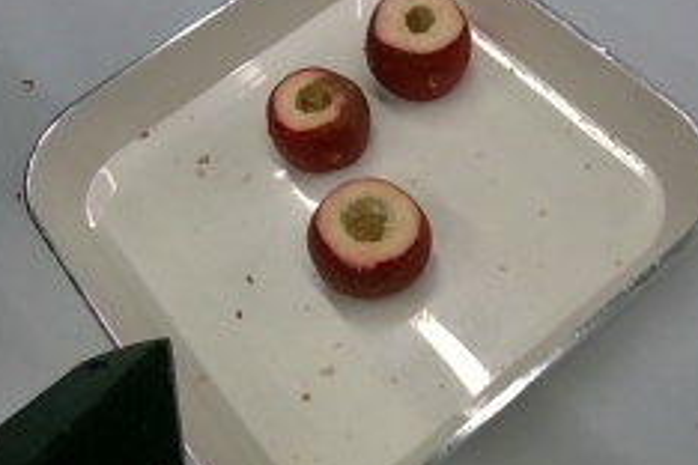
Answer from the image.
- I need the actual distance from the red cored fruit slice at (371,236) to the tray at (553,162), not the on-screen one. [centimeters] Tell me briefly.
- Close to 5.9 cm.
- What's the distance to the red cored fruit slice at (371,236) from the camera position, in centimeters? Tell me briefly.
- Somewhere near 16.3 cm.
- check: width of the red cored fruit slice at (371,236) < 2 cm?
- no
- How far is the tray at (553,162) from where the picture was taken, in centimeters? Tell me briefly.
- 18.4 cm from the camera.
